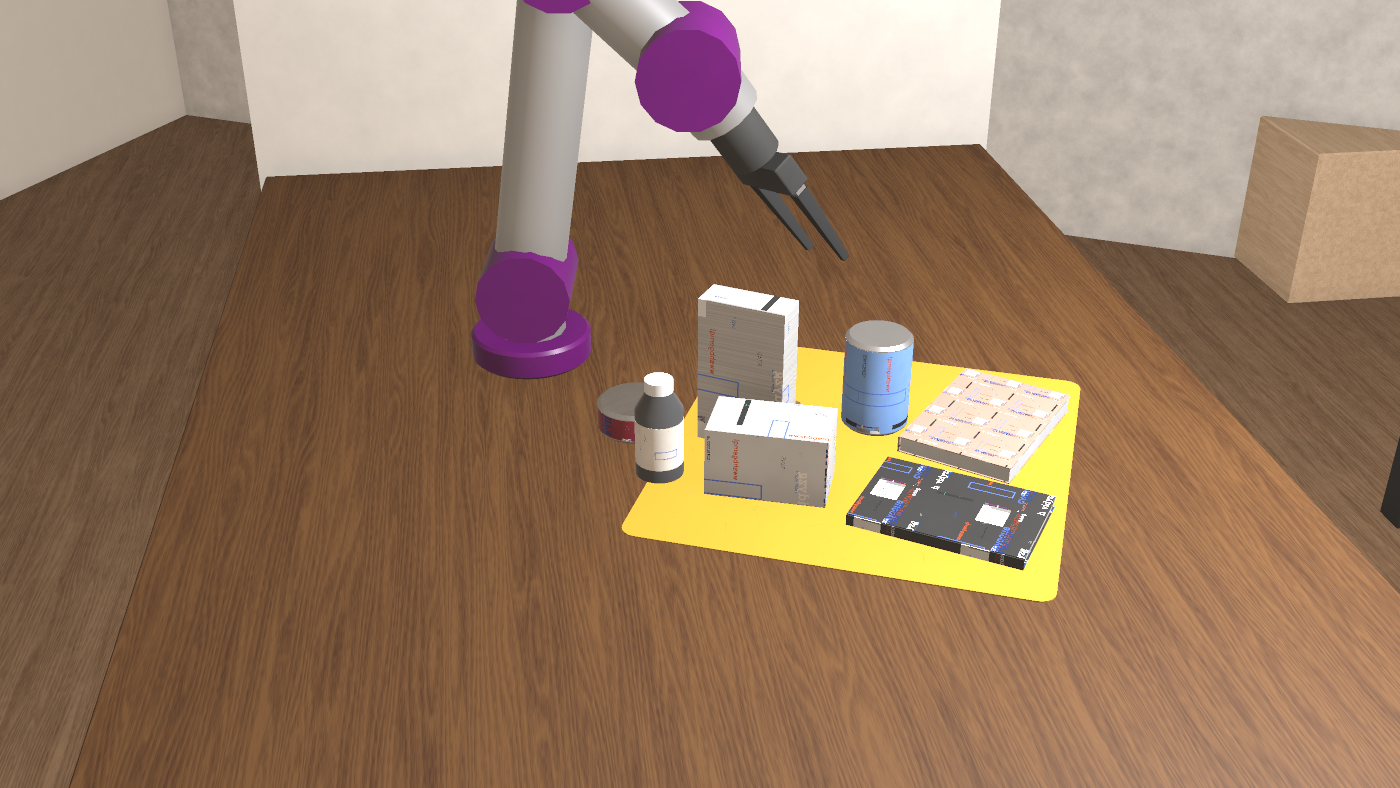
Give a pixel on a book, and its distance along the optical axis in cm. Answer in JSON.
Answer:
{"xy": [953, 512], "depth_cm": 148.1}

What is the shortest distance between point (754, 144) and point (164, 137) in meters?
3.617

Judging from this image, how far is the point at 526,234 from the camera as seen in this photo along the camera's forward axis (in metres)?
1.697

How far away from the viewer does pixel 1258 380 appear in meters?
3.302

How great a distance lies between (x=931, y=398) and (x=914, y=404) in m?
0.026

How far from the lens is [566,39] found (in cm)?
159.3

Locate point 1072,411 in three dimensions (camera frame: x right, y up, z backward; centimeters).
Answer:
(42.4, -2.0, -168.9)

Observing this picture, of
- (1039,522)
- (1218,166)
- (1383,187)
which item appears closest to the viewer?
(1039,522)

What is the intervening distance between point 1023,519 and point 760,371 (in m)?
0.310

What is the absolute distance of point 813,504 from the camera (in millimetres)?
1511

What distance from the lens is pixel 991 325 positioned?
188.9 cm

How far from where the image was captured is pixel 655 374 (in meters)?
1.530

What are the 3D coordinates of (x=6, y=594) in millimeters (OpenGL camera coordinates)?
(-1210, -350, -2592)

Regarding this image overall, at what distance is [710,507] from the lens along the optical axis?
4.960ft

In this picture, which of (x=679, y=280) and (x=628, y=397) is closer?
(x=628, y=397)

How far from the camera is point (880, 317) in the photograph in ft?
6.261

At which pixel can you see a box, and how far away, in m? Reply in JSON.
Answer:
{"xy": [770, 451], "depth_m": 1.492}

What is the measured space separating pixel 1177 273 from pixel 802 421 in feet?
8.482
